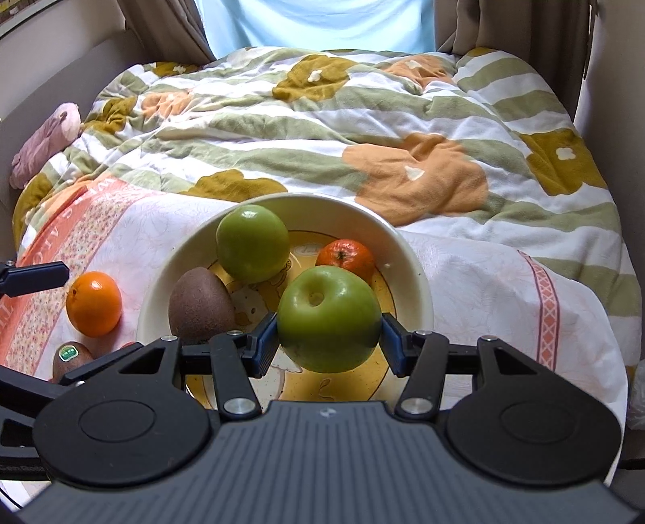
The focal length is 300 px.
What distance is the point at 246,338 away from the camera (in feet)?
0.341

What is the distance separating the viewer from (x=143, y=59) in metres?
1.172

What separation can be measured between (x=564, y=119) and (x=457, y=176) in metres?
0.437

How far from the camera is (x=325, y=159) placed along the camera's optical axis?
56.8 centimetres

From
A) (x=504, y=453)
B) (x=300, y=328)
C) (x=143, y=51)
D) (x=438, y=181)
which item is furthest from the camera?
(x=143, y=51)

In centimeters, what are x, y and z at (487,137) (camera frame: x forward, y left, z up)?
(52.5, -33.1, 23.0)

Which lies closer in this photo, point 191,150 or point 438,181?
point 438,181

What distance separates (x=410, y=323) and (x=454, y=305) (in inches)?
1.91

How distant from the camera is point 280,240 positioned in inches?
8.00

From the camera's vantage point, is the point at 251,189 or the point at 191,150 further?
the point at 191,150

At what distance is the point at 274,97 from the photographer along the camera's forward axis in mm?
799

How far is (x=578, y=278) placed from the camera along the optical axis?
331 mm

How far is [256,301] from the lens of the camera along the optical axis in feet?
0.712

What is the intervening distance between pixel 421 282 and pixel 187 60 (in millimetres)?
1677

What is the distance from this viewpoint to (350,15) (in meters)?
1.027

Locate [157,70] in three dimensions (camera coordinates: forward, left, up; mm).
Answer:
(1095, 819, 864)

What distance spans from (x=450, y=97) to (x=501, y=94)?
0.213 metres
